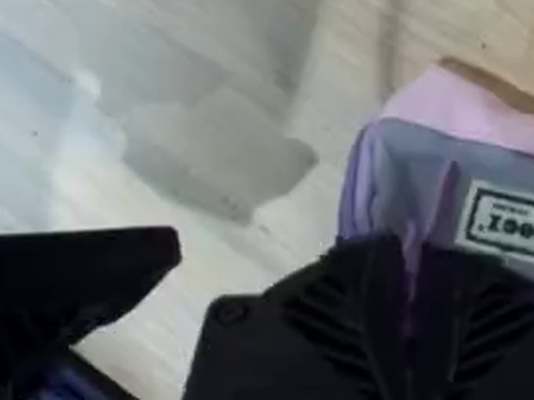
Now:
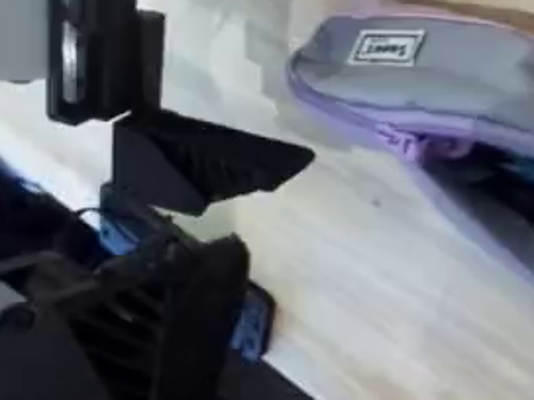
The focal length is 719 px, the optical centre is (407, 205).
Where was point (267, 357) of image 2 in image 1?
out of view
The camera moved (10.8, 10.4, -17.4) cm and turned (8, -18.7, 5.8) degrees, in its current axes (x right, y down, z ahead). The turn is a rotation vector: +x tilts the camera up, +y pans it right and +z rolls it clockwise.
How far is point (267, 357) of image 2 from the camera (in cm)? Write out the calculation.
In image 1: out of view, so can't triangulate
Estimated depth ≈ 59.8 cm
